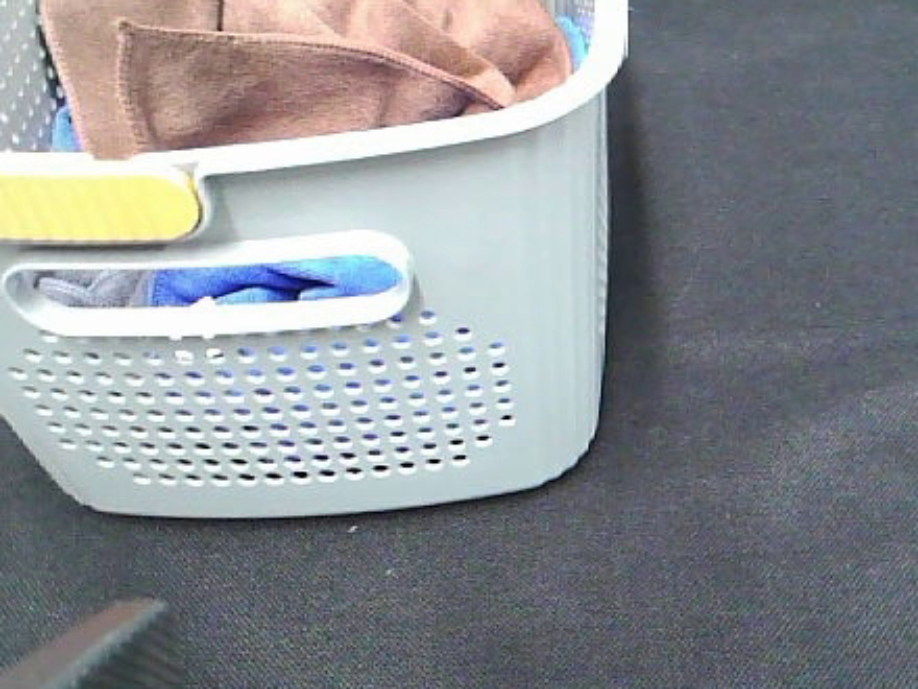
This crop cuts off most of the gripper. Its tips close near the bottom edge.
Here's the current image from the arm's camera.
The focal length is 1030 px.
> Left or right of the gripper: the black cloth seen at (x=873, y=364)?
right
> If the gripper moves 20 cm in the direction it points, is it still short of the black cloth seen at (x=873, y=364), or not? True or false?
true
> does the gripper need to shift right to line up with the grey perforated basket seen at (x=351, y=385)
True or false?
false
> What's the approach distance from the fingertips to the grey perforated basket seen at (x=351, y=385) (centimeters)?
24.0 cm
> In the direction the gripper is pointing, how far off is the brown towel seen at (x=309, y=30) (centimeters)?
40.6 cm
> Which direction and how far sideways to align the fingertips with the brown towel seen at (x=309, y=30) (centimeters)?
12.6 cm to the left
